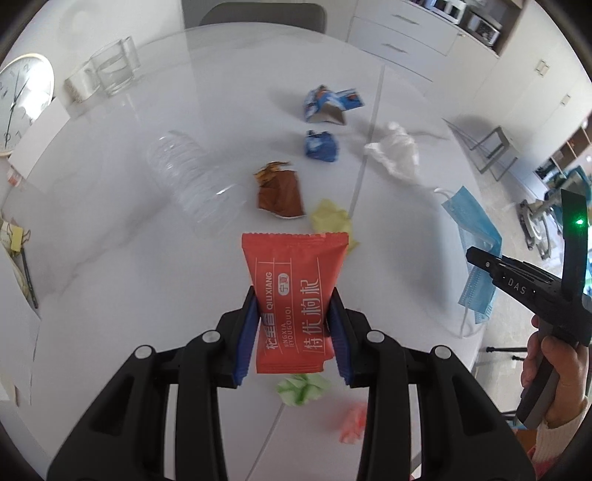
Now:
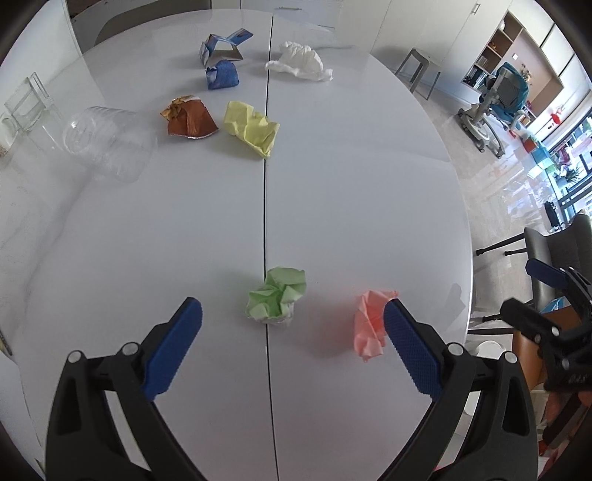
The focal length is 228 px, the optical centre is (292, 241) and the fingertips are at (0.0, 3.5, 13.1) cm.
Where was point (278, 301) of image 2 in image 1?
[302, 393]
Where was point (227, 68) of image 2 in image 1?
[330, 146]
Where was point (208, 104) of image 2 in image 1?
[300, 176]
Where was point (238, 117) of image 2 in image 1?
[325, 216]
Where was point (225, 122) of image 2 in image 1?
[312, 217]
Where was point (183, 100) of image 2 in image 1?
[279, 167]
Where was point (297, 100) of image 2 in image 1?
[384, 201]
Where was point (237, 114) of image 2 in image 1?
[325, 213]
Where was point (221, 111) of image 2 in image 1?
[311, 191]
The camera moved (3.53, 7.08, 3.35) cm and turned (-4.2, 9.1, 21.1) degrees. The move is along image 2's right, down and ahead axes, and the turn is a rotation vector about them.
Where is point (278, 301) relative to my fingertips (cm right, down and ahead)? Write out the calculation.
Same point in image 1: (302, 393)
Lens distortion: too large to triangulate
Depth: about 13.1 cm
Right of the camera = (x - centre x) * depth / focal length = (278 - 292) * 13.1 / 228 = -0.8 cm
Down from the camera = (y - centre y) * depth / focal length = (301 - 241) * 13.1 / 228 = 3.4 cm
Offset = (right, down, depth) - fingertips = (-0.8, 3.4, 13.1) - (0.0, 3.5, 13.1) = (-0.8, -0.1, 0.0) cm
Is that point where the fingertips would close? yes
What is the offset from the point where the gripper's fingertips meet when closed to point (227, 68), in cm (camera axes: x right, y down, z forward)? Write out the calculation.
Same point in image 1: (330, 146)
Lens distortion: too large to triangulate
Depth: about 19.3 cm
Right of the camera: about -7.2 cm
Down from the camera: about -19.4 cm
Offset = (right, down, depth) - fingertips = (-7.2, -19.4, 19.3) - (0.0, 3.5, 13.1) = (-7.2, -22.9, 6.2) cm
Is that point where the fingertips would close? no
